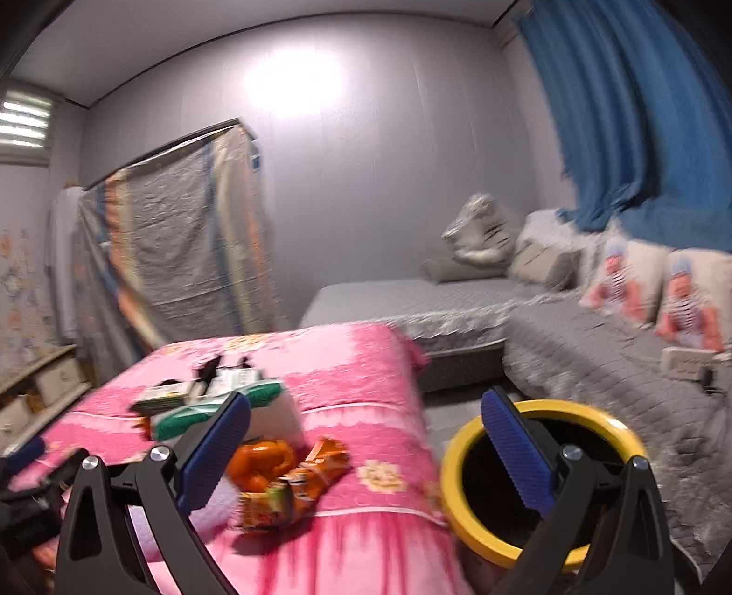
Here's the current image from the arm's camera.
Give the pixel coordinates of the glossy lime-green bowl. This photo doesn't show any glossy lime-green bowl.
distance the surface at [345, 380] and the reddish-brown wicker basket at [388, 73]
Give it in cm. I can't tell, because I don't see any reddish-brown wicker basket.
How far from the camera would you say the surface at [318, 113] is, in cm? The camera is 186 cm from the surface at [318, 113].
